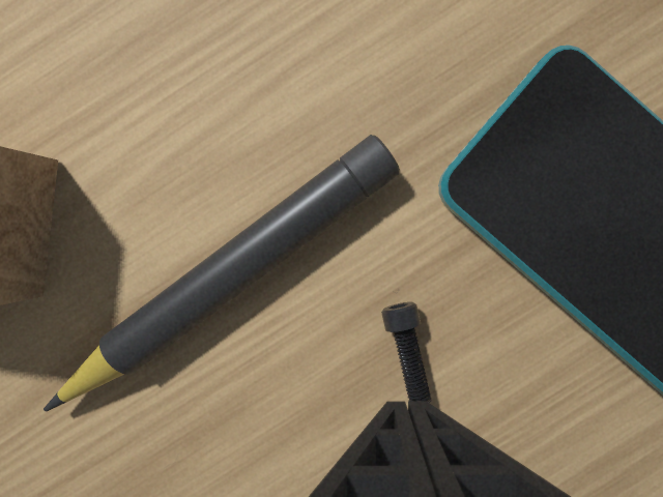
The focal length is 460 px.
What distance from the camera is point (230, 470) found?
16.9 cm

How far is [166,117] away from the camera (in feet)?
0.542

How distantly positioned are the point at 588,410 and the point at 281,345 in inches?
4.43

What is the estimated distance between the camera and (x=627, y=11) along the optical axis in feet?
0.505

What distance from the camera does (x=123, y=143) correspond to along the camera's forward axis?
167mm

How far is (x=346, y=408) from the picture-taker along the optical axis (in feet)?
0.542

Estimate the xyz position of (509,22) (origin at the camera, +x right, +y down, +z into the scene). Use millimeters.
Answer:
(62, -78, 157)

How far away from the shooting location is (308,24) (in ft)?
0.528

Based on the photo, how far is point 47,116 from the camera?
168 mm

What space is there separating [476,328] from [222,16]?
0.462 ft

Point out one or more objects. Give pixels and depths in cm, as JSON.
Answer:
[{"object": "bolt", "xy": [408, 347], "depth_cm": 15.3}, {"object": "phone", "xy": [637, 242], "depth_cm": 14.9}, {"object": "marker", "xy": [234, 267], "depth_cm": 14.9}]

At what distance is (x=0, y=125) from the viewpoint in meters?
0.169

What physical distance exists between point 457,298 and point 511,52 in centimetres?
8.8

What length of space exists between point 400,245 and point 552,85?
0.073 meters

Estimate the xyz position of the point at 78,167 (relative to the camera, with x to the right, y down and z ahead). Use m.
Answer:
(-0.088, -0.028, 0.168)
